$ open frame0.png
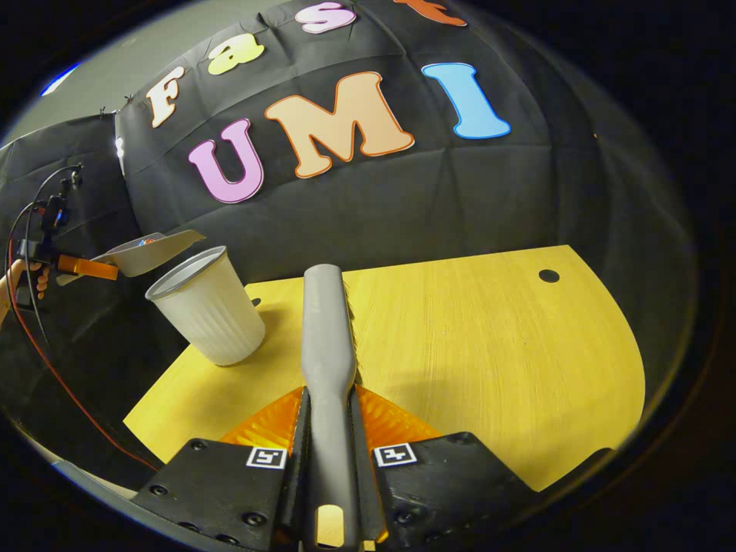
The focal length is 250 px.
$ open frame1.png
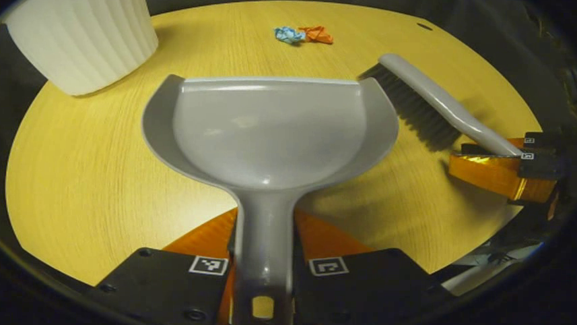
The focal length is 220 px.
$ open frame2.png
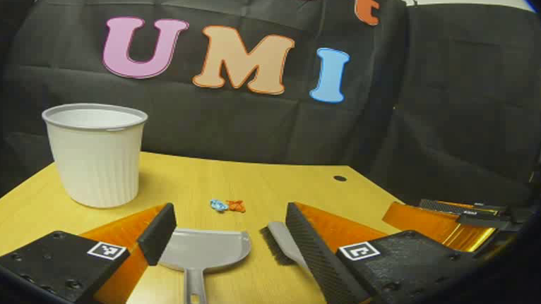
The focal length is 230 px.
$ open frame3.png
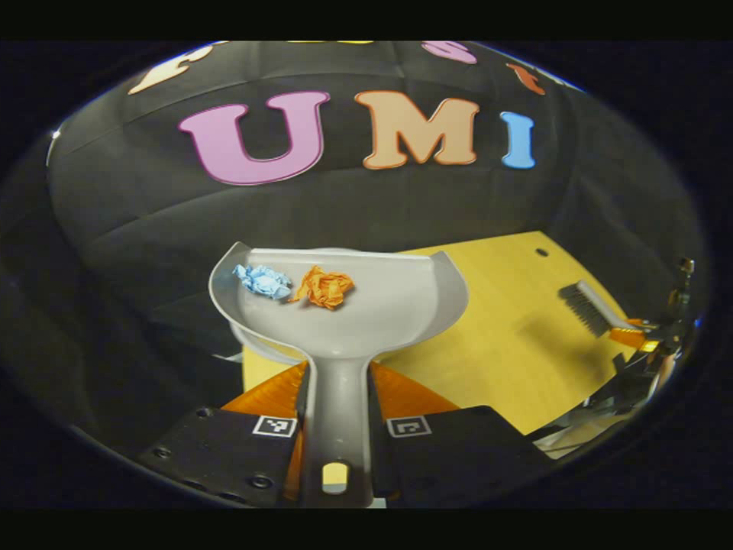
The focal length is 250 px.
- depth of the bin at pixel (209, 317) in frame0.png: 13.8 inches
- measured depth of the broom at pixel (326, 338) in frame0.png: 5.2 inches
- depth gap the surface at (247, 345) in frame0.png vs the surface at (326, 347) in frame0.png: 11.6 inches
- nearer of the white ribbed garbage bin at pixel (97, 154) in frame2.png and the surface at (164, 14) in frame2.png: the white ribbed garbage bin at pixel (97, 154) in frame2.png
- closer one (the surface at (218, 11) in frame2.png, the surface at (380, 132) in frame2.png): the surface at (218, 11) in frame2.png
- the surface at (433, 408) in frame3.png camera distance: 3.3 inches
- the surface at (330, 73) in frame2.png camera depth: 31.0 inches
